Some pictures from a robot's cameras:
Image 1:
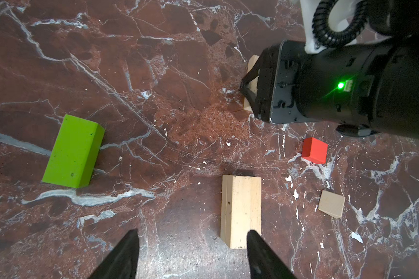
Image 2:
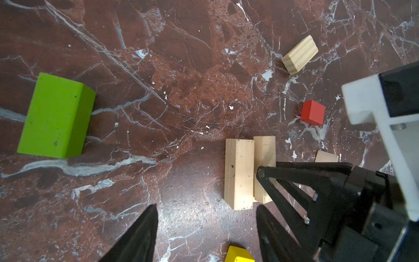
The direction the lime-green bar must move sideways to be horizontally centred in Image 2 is right.
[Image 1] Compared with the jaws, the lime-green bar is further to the left in the image.
